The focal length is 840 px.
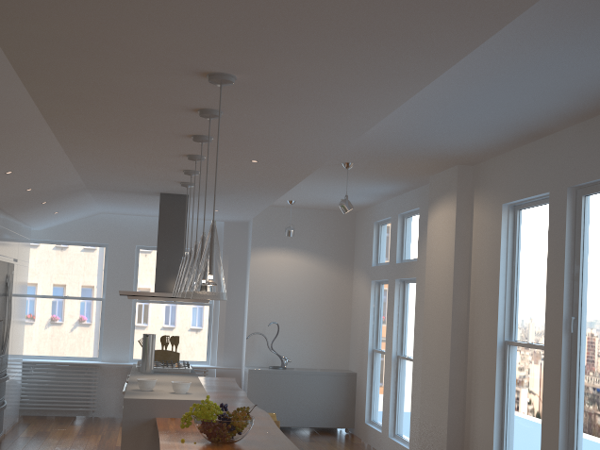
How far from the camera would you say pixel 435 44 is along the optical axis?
313 cm

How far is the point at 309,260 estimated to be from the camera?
1041 centimetres

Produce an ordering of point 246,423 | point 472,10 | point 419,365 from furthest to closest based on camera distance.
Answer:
point 419,365 → point 246,423 → point 472,10

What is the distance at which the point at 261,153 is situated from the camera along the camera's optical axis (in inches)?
221

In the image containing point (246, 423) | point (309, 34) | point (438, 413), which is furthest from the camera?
point (438, 413)

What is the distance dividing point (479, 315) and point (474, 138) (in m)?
1.47

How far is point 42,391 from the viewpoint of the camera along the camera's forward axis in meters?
10.3

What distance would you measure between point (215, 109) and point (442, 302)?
3.16 m

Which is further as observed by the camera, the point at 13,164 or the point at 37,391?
the point at 37,391

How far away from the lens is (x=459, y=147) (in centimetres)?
600

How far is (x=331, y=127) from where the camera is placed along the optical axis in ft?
15.4

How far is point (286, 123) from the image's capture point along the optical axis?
4.63 m

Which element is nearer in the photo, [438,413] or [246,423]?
[246,423]

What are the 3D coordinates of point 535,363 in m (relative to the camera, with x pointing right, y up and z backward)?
(1.58, -0.93, -5.55)

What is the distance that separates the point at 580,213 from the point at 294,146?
5.93ft

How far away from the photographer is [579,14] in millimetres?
3244

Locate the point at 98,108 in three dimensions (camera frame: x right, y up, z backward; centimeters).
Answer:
(-108, 62, -453)

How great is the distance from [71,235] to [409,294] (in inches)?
176

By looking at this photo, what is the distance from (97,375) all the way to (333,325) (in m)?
2.97

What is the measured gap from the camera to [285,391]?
9.80 m

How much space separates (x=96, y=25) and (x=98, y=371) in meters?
7.79

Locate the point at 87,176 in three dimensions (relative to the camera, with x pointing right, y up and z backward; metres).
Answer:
(-1.82, 0.41, -7.22)

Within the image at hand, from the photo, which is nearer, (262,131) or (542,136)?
(262,131)
